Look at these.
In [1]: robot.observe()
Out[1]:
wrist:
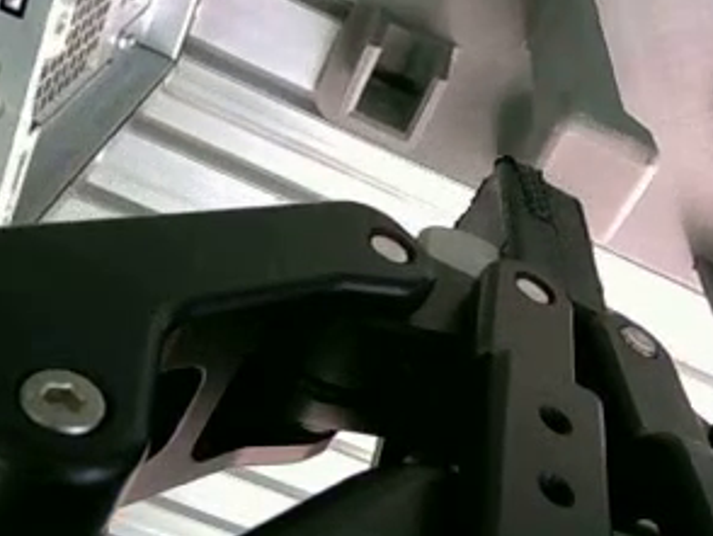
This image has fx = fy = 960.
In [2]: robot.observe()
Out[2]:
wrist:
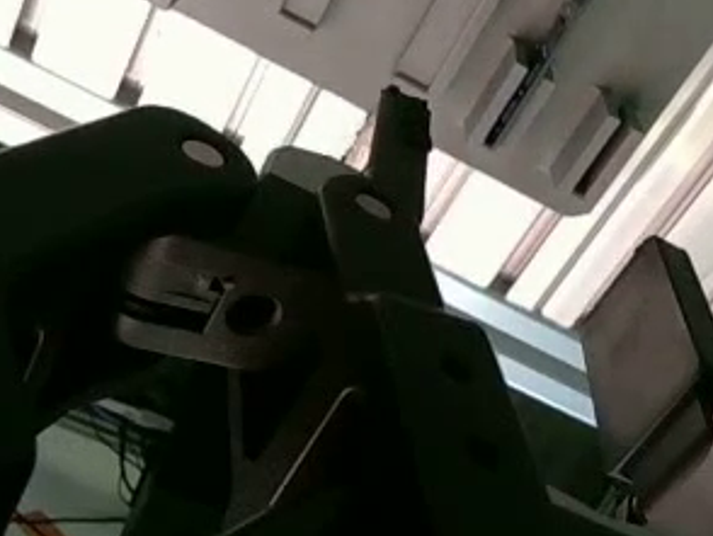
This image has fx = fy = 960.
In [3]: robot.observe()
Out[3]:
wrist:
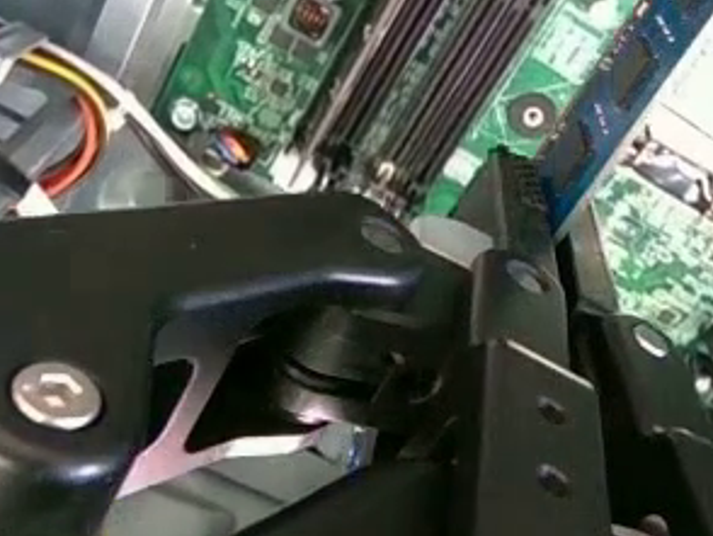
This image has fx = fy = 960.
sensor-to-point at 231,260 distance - 10.1 cm
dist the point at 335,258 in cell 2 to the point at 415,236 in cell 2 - 1.3 cm
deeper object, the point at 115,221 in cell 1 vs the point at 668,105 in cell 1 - the point at 668,105 in cell 1
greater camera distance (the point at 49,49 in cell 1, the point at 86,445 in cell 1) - the point at 49,49 in cell 1
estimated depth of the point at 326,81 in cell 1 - 37.4 cm
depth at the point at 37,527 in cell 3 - 7.3 cm
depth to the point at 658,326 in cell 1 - 41.6 cm
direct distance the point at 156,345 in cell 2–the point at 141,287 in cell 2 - 0.7 cm
